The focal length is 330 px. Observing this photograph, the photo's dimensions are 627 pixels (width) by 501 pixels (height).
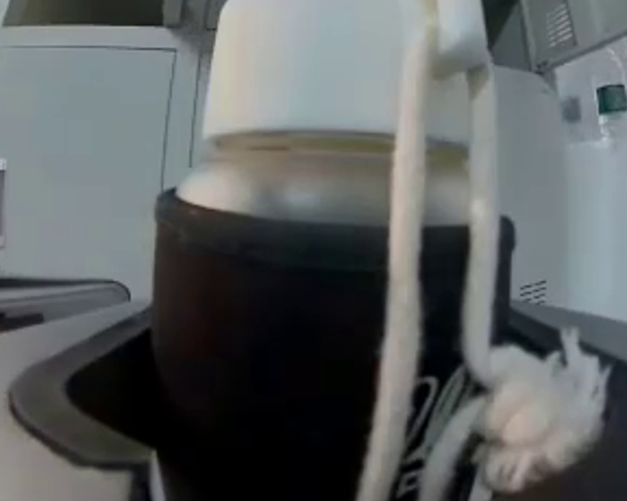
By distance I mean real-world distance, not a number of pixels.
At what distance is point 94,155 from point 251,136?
0.35m

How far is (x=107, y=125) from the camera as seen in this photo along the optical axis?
1.070 ft

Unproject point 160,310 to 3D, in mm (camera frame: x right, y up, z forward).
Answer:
(-45, -19, 97)

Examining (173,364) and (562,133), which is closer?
(173,364)

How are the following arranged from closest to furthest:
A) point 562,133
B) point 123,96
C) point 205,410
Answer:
point 205,410
point 123,96
point 562,133

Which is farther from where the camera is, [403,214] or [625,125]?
[625,125]

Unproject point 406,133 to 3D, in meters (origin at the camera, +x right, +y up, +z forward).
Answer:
(0.020, 0.024, 0.066)

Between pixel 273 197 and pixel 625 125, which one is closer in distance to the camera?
pixel 273 197

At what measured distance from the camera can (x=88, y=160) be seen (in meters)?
0.33

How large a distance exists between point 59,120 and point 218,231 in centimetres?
39.1

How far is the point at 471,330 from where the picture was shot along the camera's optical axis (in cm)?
7.5

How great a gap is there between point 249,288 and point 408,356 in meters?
0.04

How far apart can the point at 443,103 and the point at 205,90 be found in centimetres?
34.6

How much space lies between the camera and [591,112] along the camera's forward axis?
51.9cm

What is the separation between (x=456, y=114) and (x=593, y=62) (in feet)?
2.53

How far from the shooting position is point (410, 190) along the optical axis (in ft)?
0.22

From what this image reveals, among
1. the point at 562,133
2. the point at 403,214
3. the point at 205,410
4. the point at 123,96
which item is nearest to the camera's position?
the point at 403,214

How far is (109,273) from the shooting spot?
360 mm

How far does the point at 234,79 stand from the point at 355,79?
0.126ft

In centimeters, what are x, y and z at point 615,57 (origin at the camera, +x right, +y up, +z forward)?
(62.9, 33.8, 44.1)

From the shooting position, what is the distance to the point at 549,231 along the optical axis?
0.47 metres

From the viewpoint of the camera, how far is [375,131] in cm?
6.9

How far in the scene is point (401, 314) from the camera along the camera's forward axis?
71 millimetres
